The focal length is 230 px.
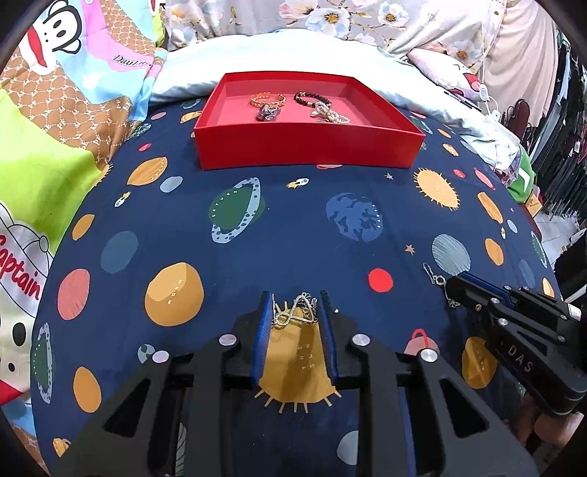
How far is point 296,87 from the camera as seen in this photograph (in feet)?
1.136

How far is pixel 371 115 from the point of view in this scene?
0.303 m

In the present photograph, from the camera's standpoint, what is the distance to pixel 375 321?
13.6cm

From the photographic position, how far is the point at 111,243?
149mm

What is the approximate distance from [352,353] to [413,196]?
0.643ft

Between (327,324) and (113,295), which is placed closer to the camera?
(327,324)

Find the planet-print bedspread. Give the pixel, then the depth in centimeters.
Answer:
[294,238], 16.9 centimeters

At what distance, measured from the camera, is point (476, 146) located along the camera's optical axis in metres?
0.439

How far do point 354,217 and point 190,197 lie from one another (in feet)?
0.476

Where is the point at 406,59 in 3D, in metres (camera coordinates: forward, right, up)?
(0.813, 0.607, 0.963)

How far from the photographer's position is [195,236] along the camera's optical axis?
0.162 metres

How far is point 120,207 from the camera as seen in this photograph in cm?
17.3

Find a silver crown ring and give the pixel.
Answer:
(295, 312)

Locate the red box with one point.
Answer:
(307, 146)

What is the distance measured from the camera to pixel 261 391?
106mm

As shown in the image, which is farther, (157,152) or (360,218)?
(157,152)

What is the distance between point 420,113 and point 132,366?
0.625 meters

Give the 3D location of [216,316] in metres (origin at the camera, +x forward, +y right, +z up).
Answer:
(0.129, -0.048, -0.049)

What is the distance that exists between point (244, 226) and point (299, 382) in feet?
0.386
